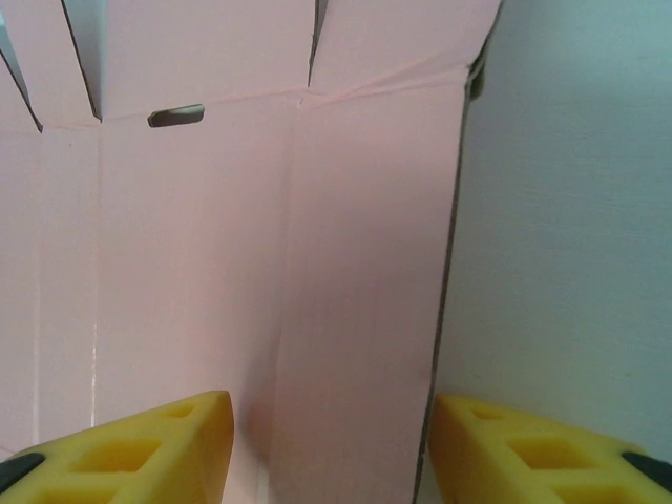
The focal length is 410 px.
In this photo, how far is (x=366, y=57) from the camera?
0.297 feet

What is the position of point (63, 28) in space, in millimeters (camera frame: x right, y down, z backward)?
(-96, -78, -142)

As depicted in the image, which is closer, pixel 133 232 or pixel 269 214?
pixel 269 214

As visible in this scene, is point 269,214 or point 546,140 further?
point 269,214

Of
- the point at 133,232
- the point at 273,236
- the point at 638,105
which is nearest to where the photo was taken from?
the point at 638,105

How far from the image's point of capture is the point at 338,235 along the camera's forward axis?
0.096 m

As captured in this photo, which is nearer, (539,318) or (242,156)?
(539,318)

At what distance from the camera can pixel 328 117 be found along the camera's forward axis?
97mm

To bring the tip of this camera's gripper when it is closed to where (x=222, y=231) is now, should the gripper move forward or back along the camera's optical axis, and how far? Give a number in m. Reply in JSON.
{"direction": "forward", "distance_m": 0.024}

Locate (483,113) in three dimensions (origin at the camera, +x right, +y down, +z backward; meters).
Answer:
(0.029, -0.027, -0.081)

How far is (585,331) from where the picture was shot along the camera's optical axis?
75mm

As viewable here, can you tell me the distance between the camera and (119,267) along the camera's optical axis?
0.141 metres

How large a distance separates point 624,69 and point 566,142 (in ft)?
0.045

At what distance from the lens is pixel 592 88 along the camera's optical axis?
0.228ft

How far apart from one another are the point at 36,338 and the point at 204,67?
0.130 meters

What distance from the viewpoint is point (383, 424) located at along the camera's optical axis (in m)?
0.092

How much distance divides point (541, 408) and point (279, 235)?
70 millimetres

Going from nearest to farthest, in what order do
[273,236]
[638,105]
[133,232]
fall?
1. [638,105]
2. [273,236]
3. [133,232]

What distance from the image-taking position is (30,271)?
0.540ft

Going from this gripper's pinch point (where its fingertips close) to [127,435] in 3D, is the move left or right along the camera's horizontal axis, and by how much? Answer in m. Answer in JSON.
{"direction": "left", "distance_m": 0.037}

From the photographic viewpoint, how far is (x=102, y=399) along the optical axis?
0.468 feet

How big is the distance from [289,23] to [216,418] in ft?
0.298

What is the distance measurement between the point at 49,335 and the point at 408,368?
0.485ft

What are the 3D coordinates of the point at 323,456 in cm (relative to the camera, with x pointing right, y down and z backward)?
(-0.4, 5.1, -10.1)

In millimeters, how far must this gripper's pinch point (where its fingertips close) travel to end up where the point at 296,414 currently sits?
17

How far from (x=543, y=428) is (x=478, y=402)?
0.014 m

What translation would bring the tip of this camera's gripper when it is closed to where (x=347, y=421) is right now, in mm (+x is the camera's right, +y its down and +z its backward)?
(1, 4, -3)
